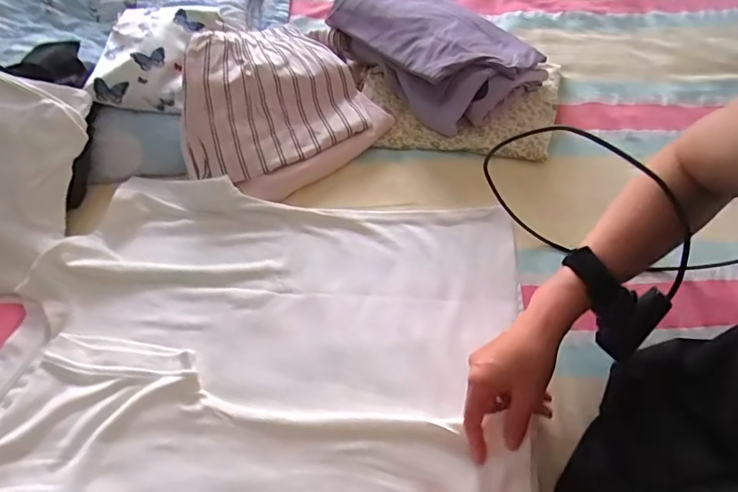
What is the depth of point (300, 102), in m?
0.606
